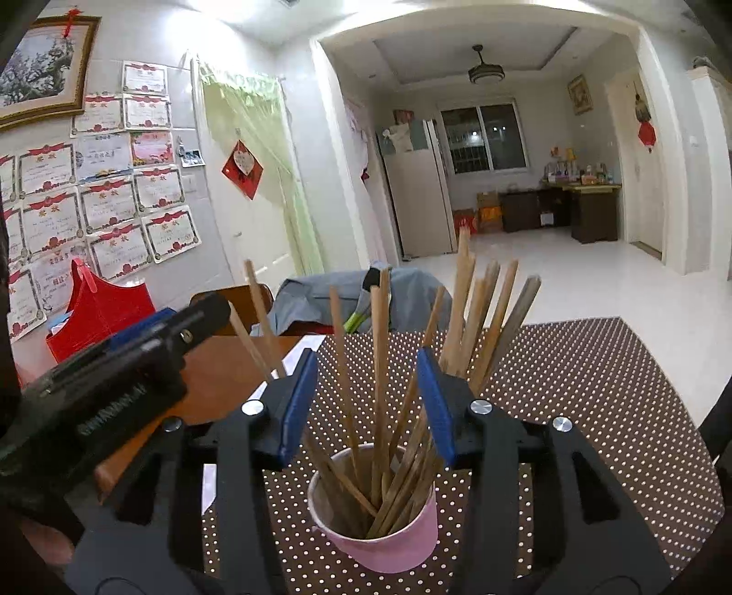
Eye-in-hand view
From the lens, the surface at x=219, y=208 is about 1.28 m away.
The distance from the camera to the table at x=220, y=380 is 0.47 m.
Between the mat at x=595, y=389 and the surface at x=275, y=83, the nearer to the camera turns out to be the mat at x=595, y=389.
The mat at x=595, y=389 and the table at x=220, y=380 are 0.62 m apart.
Looking through the camera, the surface at x=581, y=299 is about 1.62 m away.
Looking through the camera, the surface at x=561, y=143 is about 3.33 m away.
The distance between the lens and the surface at x=534, y=158 is 3.62 m.
